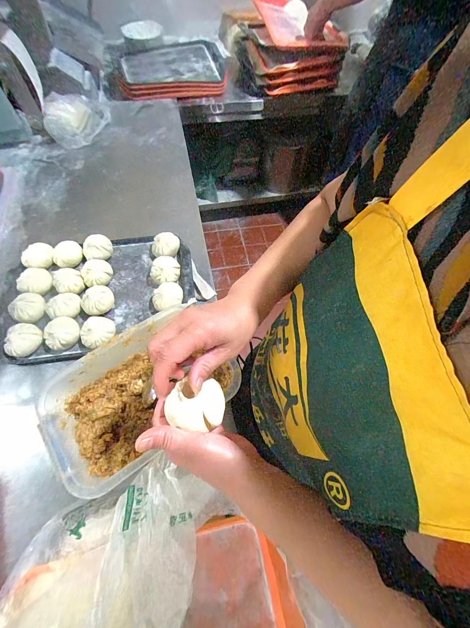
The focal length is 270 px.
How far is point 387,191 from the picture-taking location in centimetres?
19.5

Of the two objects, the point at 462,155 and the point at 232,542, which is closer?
the point at 462,155

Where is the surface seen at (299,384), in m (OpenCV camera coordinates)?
(0.063, 0.069, 0.261)

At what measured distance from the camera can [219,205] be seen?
1.57 m

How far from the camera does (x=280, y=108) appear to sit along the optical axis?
1164 millimetres

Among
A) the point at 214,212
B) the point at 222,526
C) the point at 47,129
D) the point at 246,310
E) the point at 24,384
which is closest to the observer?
the point at 246,310

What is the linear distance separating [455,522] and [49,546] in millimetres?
543

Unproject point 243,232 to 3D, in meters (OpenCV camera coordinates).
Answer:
(0.051, -0.510, 1.678)

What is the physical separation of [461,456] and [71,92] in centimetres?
130.4

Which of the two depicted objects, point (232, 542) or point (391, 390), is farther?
point (232, 542)

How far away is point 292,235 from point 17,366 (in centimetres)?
60.1

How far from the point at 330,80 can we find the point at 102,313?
4.579 feet

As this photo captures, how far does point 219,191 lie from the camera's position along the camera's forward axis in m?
1.50

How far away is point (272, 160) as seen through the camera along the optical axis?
1437 mm

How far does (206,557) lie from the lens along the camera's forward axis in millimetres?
411

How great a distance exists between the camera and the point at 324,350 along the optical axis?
0.803ft

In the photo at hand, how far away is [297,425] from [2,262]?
2.593ft

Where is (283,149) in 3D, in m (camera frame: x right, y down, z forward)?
(0.252, -0.859, 1.397)

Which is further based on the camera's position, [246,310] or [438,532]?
[246,310]

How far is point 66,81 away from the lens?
2.840 feet

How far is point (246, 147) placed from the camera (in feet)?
4.32

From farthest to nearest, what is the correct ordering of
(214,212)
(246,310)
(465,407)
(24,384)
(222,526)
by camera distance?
(214,212) > (24,384) > (222,526) > (246,310) > (465,407)

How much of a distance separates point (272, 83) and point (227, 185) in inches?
20.39
